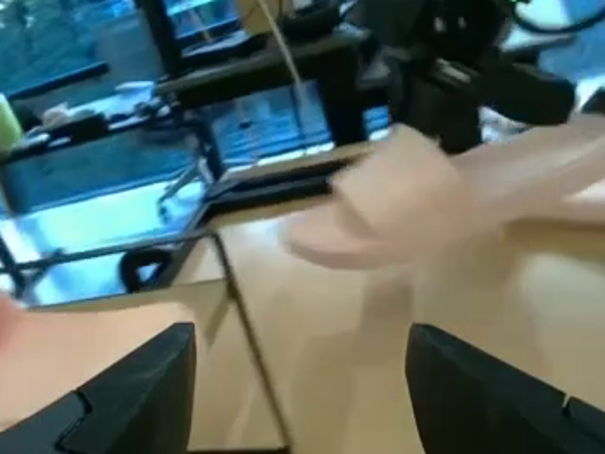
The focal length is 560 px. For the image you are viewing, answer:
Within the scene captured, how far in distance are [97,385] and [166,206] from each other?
11.140 ft

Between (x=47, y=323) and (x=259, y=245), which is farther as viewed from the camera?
(x=259, y=245)

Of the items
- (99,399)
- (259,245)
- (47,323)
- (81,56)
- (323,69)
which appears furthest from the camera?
(81,56)

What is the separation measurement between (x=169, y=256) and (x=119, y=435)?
2.177 feet

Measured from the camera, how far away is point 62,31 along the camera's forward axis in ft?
10.804

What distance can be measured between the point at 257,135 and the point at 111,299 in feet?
8.564

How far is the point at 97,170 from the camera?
11.498ft

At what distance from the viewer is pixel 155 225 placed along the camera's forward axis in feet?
10.328

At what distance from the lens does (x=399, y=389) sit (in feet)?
1.394

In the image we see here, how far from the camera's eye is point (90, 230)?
3.345 metres

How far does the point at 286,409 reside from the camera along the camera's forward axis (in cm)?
43.5

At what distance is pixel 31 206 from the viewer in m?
3.642

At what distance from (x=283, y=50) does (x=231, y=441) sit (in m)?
0.789

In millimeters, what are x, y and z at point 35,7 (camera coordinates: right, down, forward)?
(-1601, -1309, 3248)

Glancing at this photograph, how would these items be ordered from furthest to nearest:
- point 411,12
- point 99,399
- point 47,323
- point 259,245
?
1. point 259,245
2. point 411,12
3. point 47,323
4. point 99,399

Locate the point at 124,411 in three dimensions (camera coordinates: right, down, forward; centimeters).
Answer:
(-2.2, 2.3, 6.6)

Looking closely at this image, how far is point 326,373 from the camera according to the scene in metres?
0.461

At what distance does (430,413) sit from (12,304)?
0.277m

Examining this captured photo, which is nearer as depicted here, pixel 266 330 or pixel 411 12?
pixel 411 12

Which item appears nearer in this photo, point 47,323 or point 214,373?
point 47,323

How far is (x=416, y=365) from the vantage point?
10.3 centimetres

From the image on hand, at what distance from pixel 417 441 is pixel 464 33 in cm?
27.9

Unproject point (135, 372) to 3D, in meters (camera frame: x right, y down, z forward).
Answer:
(-0.024, 0.021, 0.078)
